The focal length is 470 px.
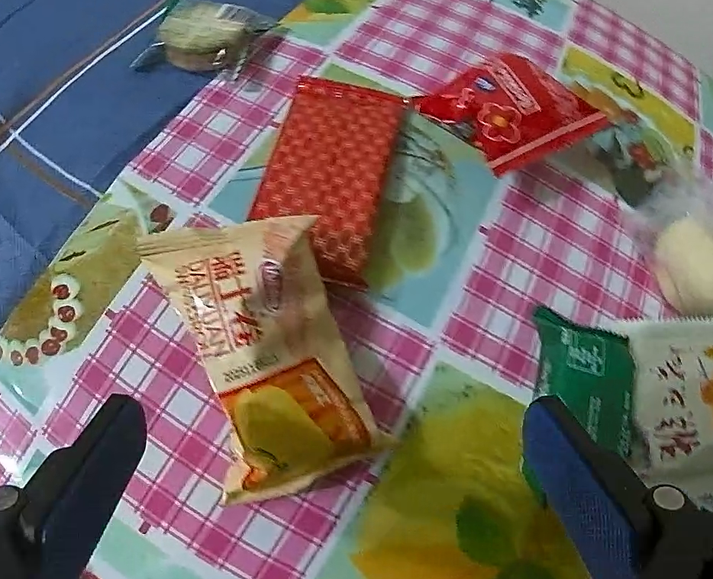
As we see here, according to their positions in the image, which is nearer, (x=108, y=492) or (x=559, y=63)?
(x=108, y=492)

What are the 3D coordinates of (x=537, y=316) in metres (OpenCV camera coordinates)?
(0.076, 0.012, 0.188)

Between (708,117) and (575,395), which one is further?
(708,117)

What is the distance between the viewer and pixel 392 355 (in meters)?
0.19

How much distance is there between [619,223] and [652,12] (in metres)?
0.24

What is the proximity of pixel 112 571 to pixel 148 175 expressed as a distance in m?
0.18

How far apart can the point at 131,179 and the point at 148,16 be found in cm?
14.3

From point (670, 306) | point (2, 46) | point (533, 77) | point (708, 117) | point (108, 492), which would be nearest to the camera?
point (108, 492)

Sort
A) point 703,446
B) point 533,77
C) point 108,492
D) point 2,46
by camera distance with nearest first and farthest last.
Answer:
1. point 108,492
2. point 703,446
3. point 533,77
4. point 2,46

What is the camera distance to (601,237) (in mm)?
224

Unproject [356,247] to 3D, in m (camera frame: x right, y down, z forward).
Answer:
(0.000, -0.017, 0.192)

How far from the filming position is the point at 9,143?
8.09 inches

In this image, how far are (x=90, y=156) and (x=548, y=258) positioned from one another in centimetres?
23.8

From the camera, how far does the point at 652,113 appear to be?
261mm

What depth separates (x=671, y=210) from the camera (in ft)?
0.63

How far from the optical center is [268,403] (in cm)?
14.0

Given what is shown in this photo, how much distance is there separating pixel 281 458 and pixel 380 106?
17.5 cm

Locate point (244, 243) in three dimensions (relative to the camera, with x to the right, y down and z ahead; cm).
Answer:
(-3.8, -1.5, 15.4)

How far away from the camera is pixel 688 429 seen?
157mm

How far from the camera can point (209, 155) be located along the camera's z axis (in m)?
0.22

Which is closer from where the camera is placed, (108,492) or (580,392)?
(108,492)

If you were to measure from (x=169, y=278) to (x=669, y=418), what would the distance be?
0.678 ft

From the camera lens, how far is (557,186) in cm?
23.1
